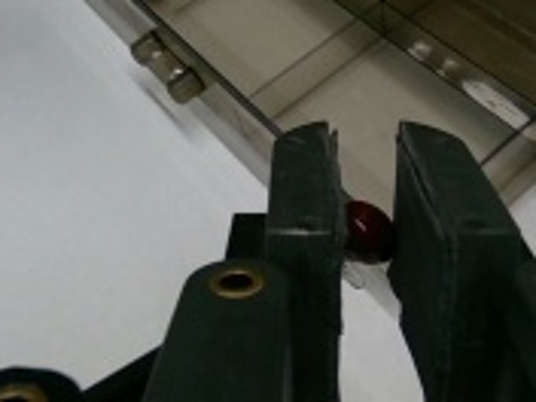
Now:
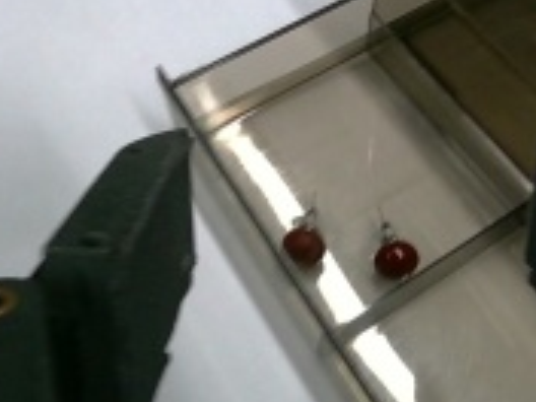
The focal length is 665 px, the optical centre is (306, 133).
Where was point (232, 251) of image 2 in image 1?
[95, 3]
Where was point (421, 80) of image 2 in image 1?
out of view
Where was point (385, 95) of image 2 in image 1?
out of view
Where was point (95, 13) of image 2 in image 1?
out of view
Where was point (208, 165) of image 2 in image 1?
out of view
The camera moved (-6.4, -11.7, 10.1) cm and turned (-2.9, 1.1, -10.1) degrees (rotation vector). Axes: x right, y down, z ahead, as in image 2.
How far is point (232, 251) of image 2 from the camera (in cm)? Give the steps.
In image 1: (95, 3)
Lens distortion: small
With the camera's turn undone = (95, 3) rotated by (2.9, -1.1, 10.1) degrees = (108, -70)
Shift in y = -70 - 251 = -321 px
Pixels from centre = -70 - 133 = -203 px
Depth = (focal length * move down - pixels from centre * move ahead) / shift = (665 * (-11.7) - (-203) * 10.1) / (-321) = (-7780.5 - (-2050.3)) / (-321) = -5730.2 / (-321) = 17.9 cm
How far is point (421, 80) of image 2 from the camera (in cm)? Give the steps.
In image 1: out of view, so can't triangulate
Estimated depth ≈ 20.7 cm
